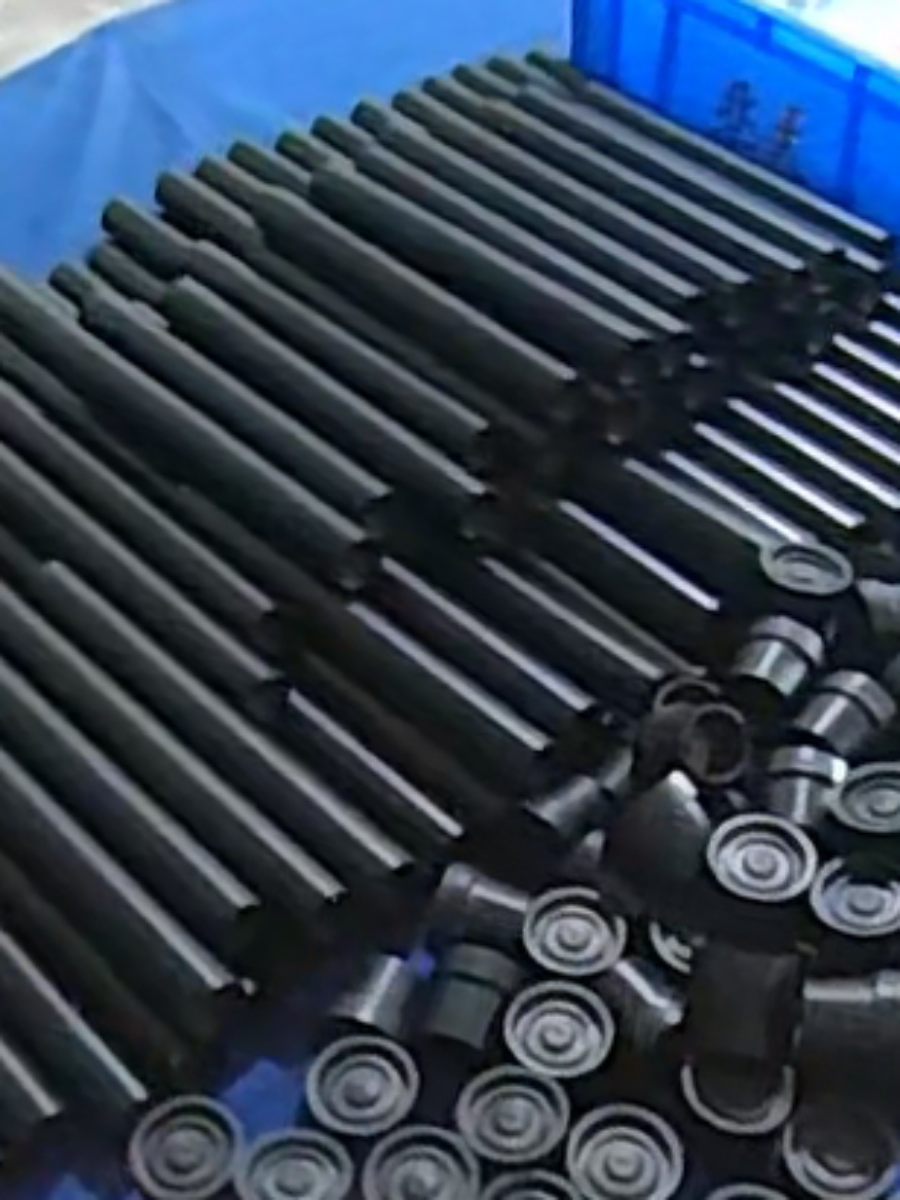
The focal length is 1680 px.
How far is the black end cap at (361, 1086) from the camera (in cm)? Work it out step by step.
Opposite edges: (303, 1086), (420, 1086)
True span ≈ 3.8 cm
Span in pixels = 420 − 303 = 117 px
Distance = focal length × true span ÷ span in pixels = 1680 × 3.8 ÷ 117 = 54.6 cm
